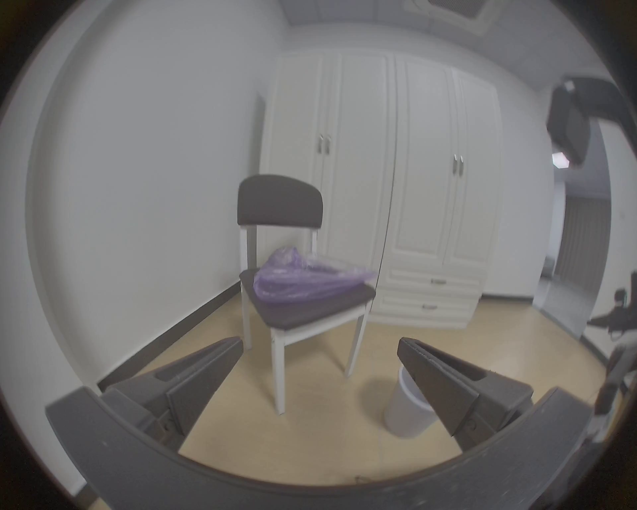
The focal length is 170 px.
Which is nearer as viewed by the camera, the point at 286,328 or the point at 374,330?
the point at 286,328

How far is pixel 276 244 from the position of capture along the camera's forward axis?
3.490 feet

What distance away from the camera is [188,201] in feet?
2.393

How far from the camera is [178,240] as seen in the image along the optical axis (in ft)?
2.314

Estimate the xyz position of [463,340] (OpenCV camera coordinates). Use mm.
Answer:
(984, 571, 859)

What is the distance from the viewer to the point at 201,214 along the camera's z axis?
84.0 centimetres

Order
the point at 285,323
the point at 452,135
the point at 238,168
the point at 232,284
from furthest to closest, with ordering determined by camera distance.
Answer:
the point at 232,284 > the point at 238,168 > the point at 452,135 > the point at 285,323

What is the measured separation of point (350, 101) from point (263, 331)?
1418mm

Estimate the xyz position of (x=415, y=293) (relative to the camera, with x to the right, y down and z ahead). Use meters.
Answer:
(0.620, 0.238, 0.988)

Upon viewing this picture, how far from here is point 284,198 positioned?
2.214 feet

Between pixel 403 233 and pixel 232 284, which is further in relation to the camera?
pixel 232 284

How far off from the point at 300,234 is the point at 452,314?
117.4 cm

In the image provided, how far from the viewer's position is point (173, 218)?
0.654 metres

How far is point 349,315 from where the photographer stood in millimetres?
527

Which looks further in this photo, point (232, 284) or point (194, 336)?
point (232, 284)

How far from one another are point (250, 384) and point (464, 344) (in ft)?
4.137

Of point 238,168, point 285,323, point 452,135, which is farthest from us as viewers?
point 238,168

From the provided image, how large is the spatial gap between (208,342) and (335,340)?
0.689m

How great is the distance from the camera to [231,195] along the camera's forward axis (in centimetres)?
108.2

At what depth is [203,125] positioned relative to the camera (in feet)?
2.237

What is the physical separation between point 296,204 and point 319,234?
0.328 m

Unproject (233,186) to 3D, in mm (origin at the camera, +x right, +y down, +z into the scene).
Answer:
(-589, -483, 1072)

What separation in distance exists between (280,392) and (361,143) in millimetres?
1175
